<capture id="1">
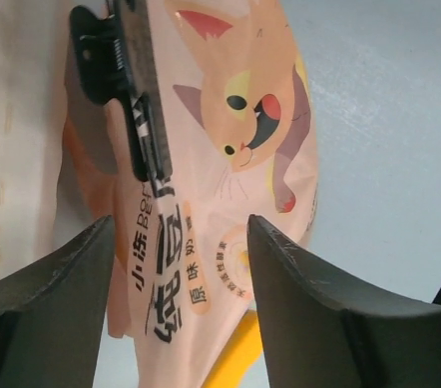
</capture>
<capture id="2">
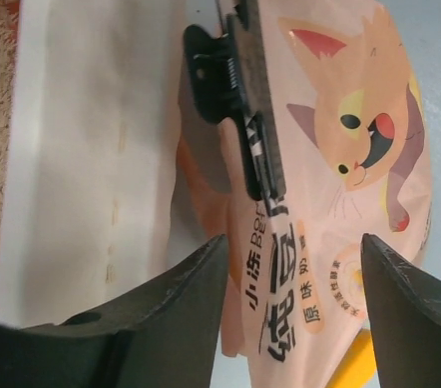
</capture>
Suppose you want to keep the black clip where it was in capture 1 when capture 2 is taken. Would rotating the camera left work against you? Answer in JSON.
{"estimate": "yes"}
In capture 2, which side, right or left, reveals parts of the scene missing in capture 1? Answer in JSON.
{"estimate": "left"}
